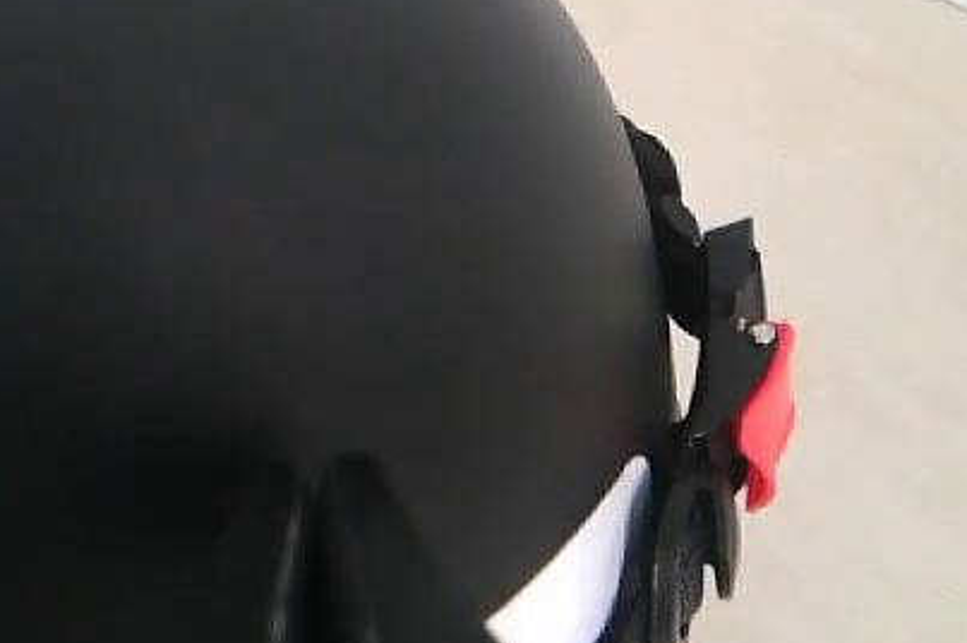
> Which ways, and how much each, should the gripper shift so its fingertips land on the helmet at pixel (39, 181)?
left by 2.8 cm / up by 3.5 cm / forward by 1.3 cm
